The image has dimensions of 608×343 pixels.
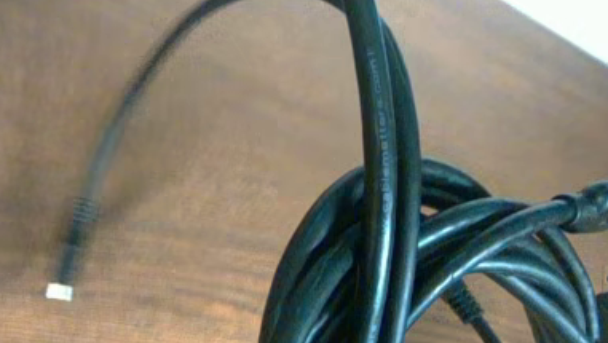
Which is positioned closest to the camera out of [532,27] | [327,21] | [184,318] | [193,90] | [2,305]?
[2,305]

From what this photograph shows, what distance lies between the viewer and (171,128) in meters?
0.312

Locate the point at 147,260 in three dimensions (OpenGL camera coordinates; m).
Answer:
(-0.084, -0.048, -0.273)

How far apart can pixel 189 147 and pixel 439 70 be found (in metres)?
0.282

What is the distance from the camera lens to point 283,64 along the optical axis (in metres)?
0.388

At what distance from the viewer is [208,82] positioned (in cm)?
34.2

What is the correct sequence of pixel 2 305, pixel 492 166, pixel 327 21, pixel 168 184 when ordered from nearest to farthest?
1. pixel 2 305
2. pixel 168 184
3. pixel 327 21
4. pixel 492 166

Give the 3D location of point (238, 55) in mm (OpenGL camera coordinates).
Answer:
(-46, 81, -366)

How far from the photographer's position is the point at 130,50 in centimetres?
31.8

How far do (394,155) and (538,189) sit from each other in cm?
47.6

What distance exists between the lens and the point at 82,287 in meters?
0.249

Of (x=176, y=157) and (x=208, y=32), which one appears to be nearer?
(x=176, y=157)

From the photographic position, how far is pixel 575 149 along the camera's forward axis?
601 millimetres

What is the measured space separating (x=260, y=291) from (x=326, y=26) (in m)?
0.232

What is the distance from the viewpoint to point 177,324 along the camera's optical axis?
269 millimetres

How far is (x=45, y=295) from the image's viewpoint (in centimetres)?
23.8

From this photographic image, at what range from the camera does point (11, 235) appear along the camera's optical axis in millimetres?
240

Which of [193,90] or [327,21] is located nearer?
[193,90]

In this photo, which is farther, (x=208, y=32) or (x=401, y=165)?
(x=208, y=32)

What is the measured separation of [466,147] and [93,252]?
0.343 meters

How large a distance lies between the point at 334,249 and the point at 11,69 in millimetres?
246

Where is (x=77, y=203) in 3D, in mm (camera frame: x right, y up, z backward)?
(-118, -17, -263)

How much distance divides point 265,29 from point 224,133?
0.101 meters
